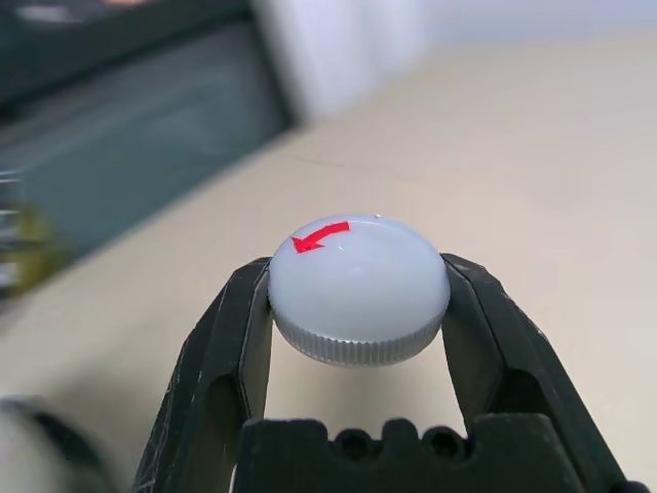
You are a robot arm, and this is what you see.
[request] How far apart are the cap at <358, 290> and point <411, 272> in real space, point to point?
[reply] 1.5 centimetres
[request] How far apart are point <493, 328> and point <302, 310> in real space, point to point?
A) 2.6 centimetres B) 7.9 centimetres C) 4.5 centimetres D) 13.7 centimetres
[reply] C
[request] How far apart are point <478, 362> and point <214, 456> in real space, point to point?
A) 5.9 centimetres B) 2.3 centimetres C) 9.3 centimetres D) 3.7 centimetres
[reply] A
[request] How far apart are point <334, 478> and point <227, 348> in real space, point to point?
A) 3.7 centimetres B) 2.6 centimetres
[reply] A
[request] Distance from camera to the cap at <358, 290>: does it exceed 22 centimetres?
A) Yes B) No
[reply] B
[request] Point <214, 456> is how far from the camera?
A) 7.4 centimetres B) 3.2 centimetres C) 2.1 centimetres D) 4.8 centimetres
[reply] A
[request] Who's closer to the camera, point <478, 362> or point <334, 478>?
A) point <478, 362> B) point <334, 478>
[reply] B
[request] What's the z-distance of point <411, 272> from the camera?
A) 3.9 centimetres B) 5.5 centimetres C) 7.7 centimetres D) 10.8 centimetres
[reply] D
